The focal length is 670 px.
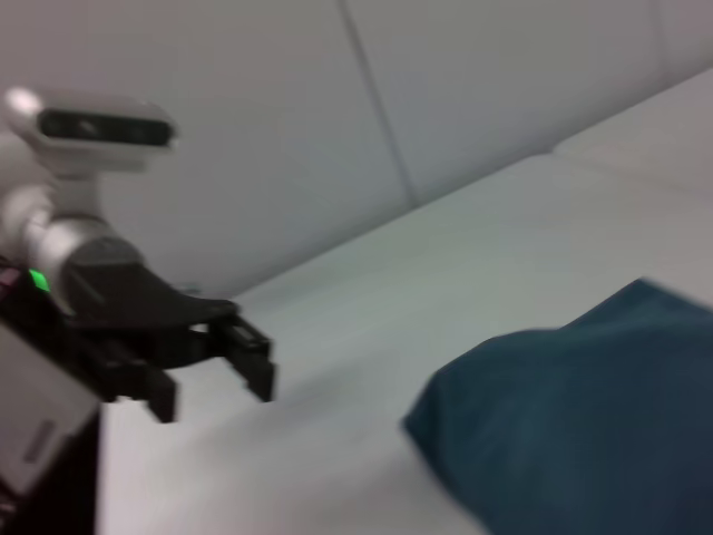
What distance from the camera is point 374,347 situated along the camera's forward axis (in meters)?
0.596

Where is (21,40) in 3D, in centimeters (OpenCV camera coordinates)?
(-34.7, -23.4, 69.1)

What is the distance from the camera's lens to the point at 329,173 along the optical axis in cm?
83.0

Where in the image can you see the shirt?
[579,429]

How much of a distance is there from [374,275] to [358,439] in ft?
0.873

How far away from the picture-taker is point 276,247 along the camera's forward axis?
0.846m

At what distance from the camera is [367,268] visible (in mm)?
756

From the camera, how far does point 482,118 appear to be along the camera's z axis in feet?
2.791

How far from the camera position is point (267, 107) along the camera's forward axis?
788mm

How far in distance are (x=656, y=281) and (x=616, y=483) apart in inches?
7.96

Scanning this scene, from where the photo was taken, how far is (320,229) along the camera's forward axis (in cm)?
84.9

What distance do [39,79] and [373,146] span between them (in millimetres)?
376

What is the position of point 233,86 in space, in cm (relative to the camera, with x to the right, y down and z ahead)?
(-14.8, -21.0, 77.1)

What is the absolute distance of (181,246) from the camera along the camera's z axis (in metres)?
0.819

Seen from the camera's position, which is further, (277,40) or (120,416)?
(277,40)

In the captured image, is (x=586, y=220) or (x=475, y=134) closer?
(x=586, y=220)

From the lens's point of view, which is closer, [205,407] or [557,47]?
[205,407]

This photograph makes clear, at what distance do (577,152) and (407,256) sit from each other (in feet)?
0.827
